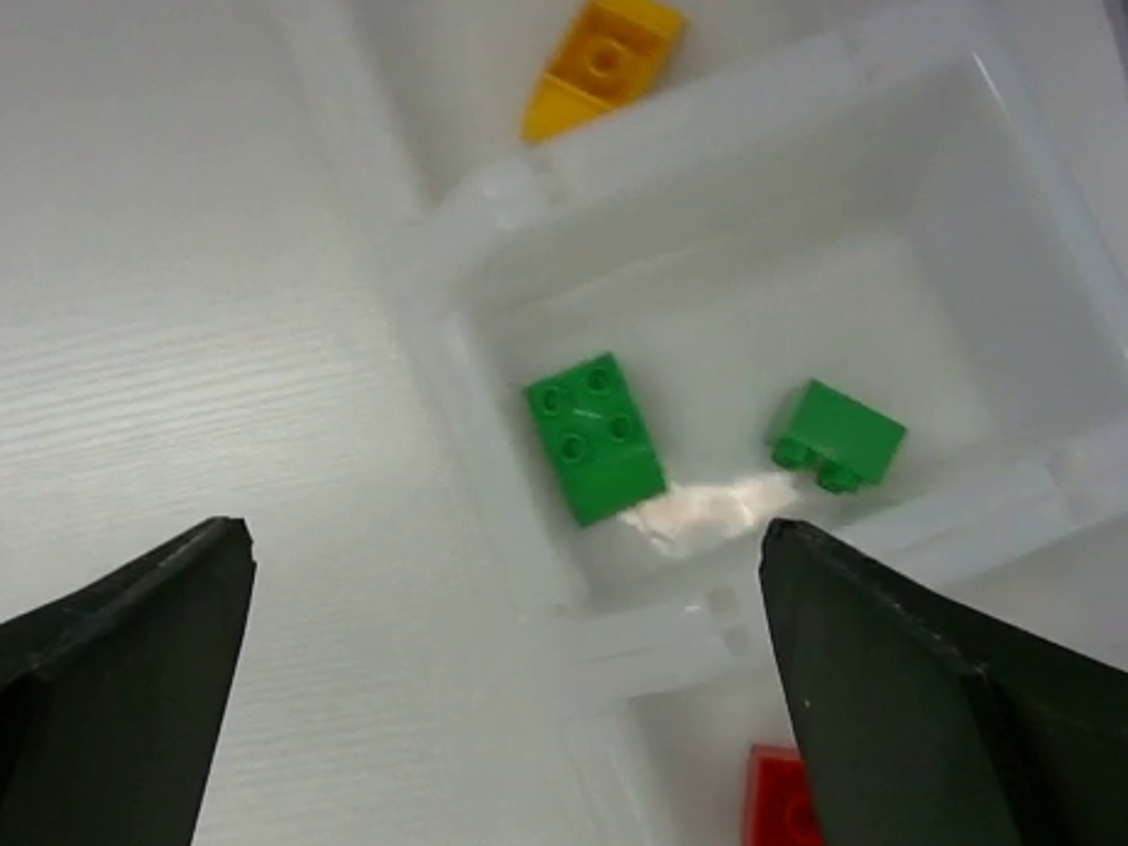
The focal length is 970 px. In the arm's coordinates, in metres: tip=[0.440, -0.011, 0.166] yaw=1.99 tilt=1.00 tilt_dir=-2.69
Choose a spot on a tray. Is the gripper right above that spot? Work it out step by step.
Tray: at (456, 323)
Spot straight below the gripper: (533, 541)
Offset right in the image ~ -0.022 m
Offset up in the image ~ 0.063 m
Image right, in the arm's axes = (cos(yaw), sin(yaw)) = (cos(1.99), sin(1.99)) = (-0.407, 0.913)
Image up, in the arm's axes = (-sin(yaw), cos(yaw)) = (-0.913, -0.407)
Move = offset right * image right + offset up * image up = -0.022 * (-0.407, 0.913) + 0.063 * (-0.913, -0.407) = (-0.049, -0.046) m
New position = tip + move = (0.440, -0.011) + (-0.049, -0.046) = (0.391, -0.057) m
Length of the move = sqrt((-0.049)**2 + (-0.046)**2) = 0.067 m
Lined up (within 0.02 m)? 0.067 >= 0.02, so no
